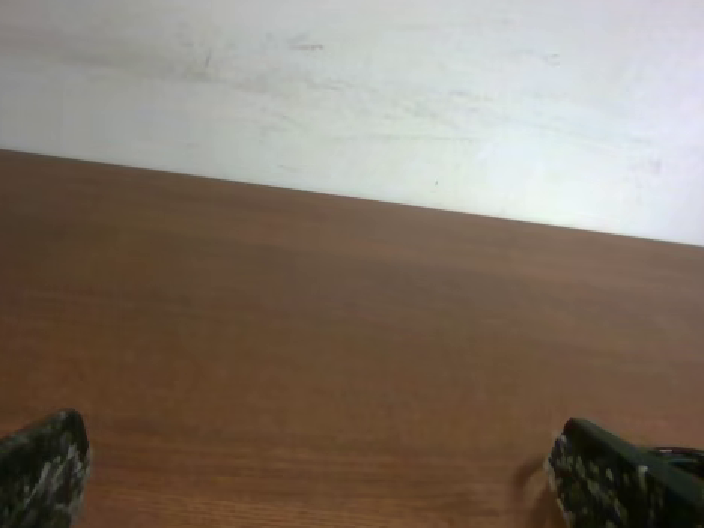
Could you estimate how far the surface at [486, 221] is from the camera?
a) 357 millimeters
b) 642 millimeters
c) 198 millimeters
b
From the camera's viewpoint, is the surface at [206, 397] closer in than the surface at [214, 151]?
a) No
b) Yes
b
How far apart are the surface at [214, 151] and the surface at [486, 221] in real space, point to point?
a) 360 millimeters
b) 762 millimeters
a
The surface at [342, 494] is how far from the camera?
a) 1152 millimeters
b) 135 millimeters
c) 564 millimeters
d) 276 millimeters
d
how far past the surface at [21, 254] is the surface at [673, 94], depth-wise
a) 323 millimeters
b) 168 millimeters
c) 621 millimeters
b
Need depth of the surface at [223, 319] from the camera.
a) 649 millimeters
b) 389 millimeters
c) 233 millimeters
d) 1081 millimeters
b
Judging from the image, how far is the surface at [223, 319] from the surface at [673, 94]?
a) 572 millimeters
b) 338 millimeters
a
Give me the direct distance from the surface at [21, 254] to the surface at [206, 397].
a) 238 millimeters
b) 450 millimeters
a
